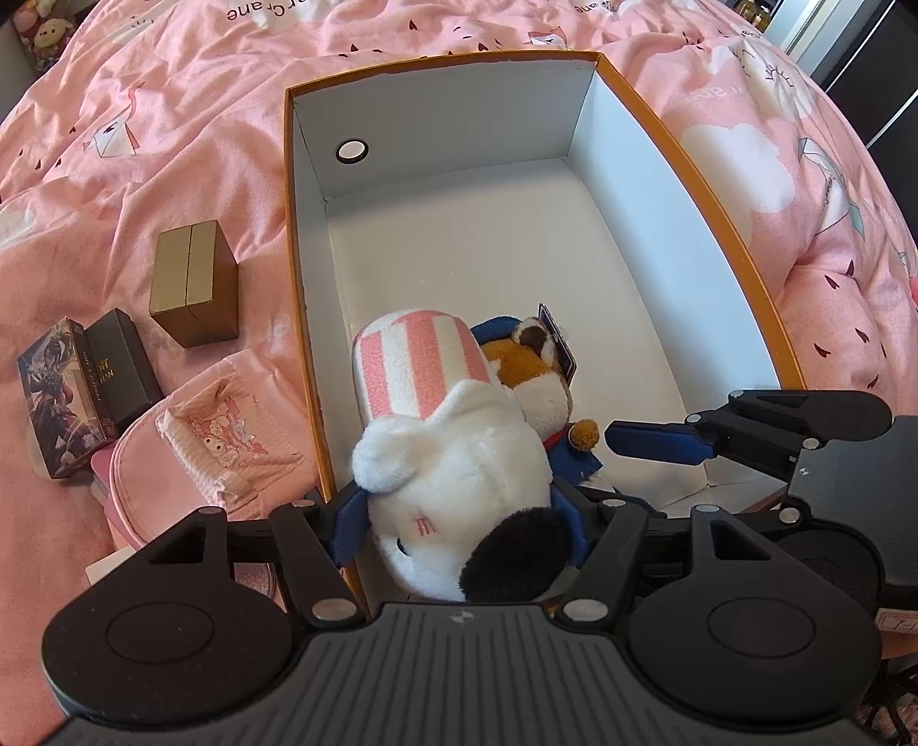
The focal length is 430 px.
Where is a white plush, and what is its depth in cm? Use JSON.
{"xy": [451, 472], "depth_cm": 12.5}
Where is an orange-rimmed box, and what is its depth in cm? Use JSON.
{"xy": [476, 187], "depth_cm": 31.6}
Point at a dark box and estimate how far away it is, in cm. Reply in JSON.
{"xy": [122, 366], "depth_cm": 21.3}
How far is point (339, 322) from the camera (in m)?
0.262
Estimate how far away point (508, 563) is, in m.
0.114
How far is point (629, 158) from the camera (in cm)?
24.7
